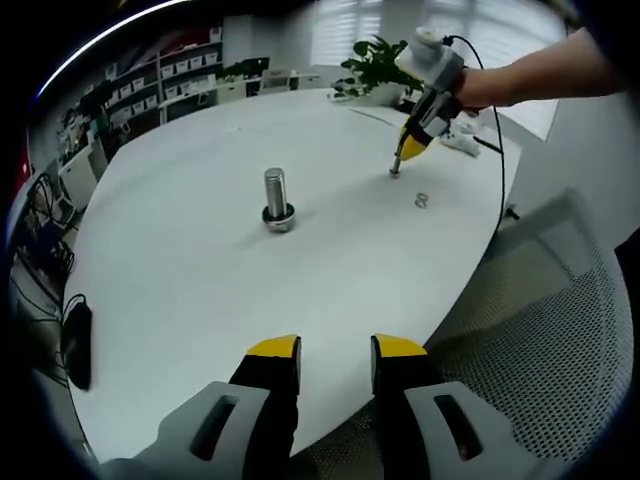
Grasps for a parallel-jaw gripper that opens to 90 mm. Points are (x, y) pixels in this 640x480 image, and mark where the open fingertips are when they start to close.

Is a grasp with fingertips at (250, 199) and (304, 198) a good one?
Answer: Yes

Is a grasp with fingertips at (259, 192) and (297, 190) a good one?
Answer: Yes

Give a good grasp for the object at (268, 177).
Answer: [[257, 201], [296, 195]]

